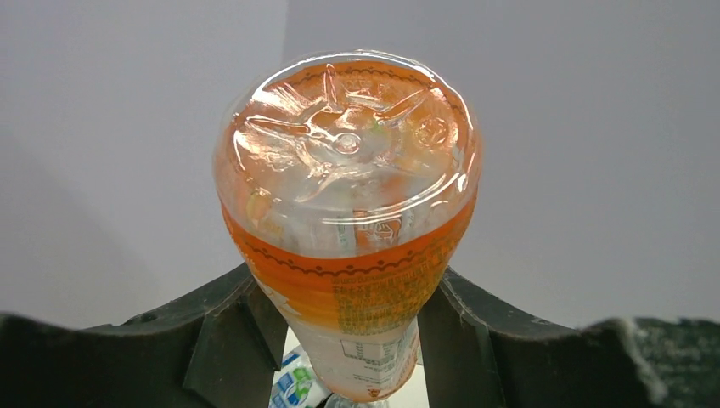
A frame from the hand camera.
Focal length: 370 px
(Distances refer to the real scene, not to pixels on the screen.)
distance from the point at (666, 235) to the point at (200, 229) is roughly 64.7 cm
The distance between the camera and the point at (582, 229) comes out to 53.7 cm.
Comparing the point at (432, 350) with the point at (457, 23), the nearer to the camera is the point at (432, 350).
In this photo, of the point at (666, 235) and the point at (231, 368), the one closer to the camera is the point at (231, 368).
The distance from the camera to the point at (200, 229) is 50.4 cm.
Seen from the camera, the point at (632, 252) lies at a depth of 54.0 cm.
A string stretched from the point at (432, 350) to the point at (582, 229) would measure 52.9 cm.
